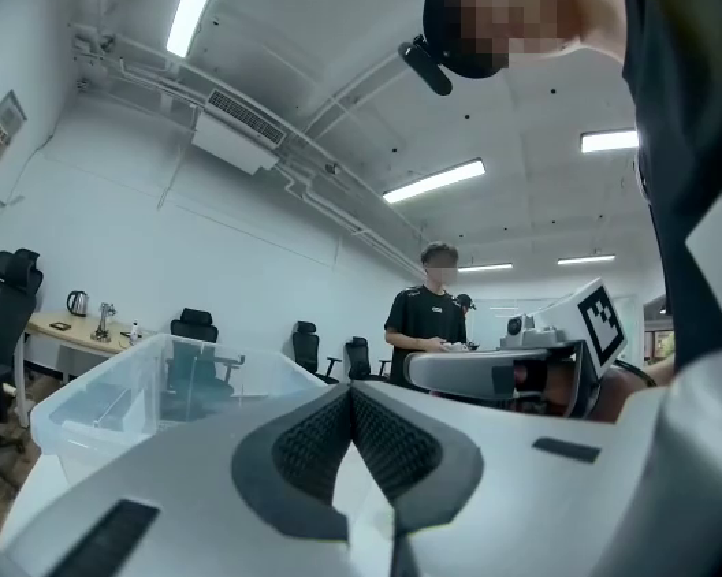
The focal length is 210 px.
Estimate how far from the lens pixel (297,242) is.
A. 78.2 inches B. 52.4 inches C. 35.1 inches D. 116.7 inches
D. 116.7 inches
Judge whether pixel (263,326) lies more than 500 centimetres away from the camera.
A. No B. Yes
A. No
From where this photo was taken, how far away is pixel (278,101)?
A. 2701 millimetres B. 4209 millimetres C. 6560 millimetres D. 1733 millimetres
D. 1733 millimetres
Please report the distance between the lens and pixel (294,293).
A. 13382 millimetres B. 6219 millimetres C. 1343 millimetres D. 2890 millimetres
D. 2890 millimetres
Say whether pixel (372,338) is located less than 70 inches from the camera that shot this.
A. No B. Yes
A. No
